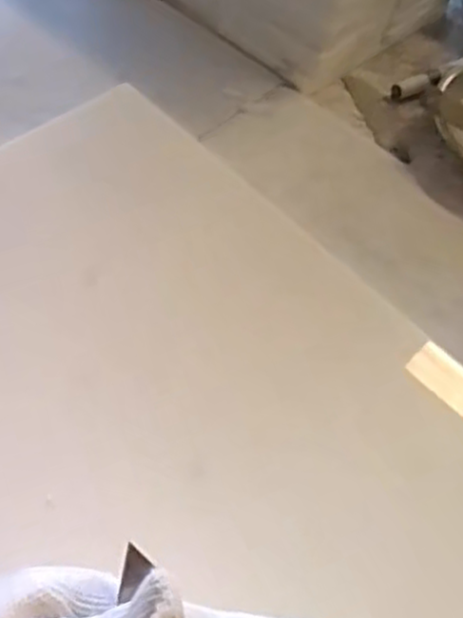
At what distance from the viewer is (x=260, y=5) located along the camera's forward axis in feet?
1.976

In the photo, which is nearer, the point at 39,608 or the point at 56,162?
the point at 39,608

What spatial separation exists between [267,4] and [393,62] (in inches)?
5.31

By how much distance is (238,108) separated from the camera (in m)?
0.601

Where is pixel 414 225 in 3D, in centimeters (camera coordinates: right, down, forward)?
(12.8, -6.0, 54.6)

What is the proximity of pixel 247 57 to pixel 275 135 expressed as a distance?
89mm

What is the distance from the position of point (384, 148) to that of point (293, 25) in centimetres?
12.0

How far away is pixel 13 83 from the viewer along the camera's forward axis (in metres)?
0.589

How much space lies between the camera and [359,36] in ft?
2.040

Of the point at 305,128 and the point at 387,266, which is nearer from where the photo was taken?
the point at 387,266

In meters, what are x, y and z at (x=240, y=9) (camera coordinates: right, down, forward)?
(0.007, -0.248, 0.618)

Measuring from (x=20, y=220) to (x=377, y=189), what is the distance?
26.0 centimetres

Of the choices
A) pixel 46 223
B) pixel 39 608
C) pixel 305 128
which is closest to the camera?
pixel 39 608

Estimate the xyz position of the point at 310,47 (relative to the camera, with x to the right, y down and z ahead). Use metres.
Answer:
(0.061, -0.206, 0.593)

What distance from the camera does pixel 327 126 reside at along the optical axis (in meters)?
0.602

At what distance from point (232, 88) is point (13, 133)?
18.0 cm

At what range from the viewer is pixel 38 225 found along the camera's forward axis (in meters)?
0.517

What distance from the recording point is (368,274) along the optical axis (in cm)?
51.0

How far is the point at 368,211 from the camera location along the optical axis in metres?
0.545

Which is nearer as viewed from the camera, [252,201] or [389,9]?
[252,201]

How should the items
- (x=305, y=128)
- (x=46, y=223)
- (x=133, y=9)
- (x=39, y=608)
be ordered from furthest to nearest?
1. (x=133, y=9)
2. (x=305, y=128)
3. (x=46, y=223)
4. (x=39, y=608)

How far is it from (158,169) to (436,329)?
0.714 feet

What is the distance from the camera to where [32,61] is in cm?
60.6
